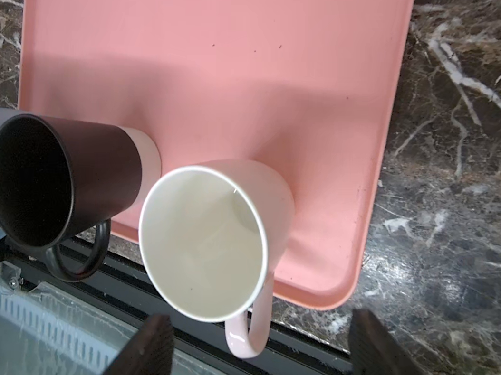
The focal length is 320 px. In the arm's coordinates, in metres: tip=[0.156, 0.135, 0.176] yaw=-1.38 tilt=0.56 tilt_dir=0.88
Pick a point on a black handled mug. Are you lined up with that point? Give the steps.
Black handled mug: pixel (38, 175)
Going straight down, the gripper lands at: (337, 206)
Offset right in the picture ≈ -0.235 m
Offset up in the picture ≈ 0.022 m
Picture right, in the arm's axes = (cos(yaw), sin(yaw)) = (cos(-1.38), sin(-1.38)) = (0.190, -0.982)
Picture up, in the arm's axes = (-sin(yaw), cos(yaw)) = (0.982, 0.190)
Move = offset right * picture right + offset up * picture up = -0.235 * (0.190, -0.982) + 0.022 * (0.982, 0.190) = (-0.023, 0.235) m
New position = tip + move = (0.156, 0.135) + (-0.023, 0.235) = (0.133, 0.370) m
Distance to move = sqrt((-0.023)^2 + 0.235^2) = 0.236 m
Lined up (within 0.02 m)? 0.236 >= 0.02, so no
